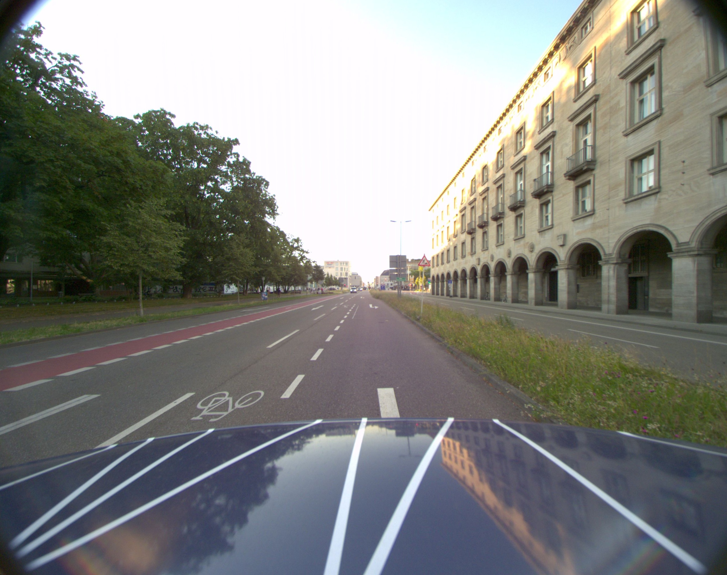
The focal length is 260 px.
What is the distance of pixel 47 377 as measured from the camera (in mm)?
5216

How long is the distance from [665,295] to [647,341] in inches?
445

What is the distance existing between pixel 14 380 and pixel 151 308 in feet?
56.2

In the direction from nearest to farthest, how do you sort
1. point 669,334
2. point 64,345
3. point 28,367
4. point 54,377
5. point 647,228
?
point 54,377
point 28,367
point 64,345
point 669,334
point 647,228

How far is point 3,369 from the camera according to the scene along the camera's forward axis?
5.90 m

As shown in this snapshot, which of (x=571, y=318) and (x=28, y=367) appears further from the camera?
(x=571, y=318)

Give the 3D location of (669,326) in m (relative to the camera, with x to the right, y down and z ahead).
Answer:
(13.73, 1.60, 11.51)

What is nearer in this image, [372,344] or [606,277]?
[372,344]

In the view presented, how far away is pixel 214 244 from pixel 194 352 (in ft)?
69.5

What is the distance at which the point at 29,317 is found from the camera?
13.3 m

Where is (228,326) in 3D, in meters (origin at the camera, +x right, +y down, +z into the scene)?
(-6.46, 1.69, 12.12)

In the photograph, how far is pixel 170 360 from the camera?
641 cm

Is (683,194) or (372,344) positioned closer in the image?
(372,344)

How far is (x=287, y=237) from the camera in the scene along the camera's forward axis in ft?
217

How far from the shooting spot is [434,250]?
2252 inches

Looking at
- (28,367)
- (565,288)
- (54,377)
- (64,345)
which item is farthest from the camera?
(565,288)

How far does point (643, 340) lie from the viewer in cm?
867

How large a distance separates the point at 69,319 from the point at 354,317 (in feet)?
51.8

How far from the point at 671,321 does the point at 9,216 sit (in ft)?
93.6

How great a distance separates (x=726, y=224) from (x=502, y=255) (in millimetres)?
15366

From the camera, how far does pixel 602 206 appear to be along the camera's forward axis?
16.0 meters

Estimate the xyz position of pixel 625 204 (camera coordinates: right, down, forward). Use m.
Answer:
(14.72, -4.82, 14.41)

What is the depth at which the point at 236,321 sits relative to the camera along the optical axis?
13733 millimetres
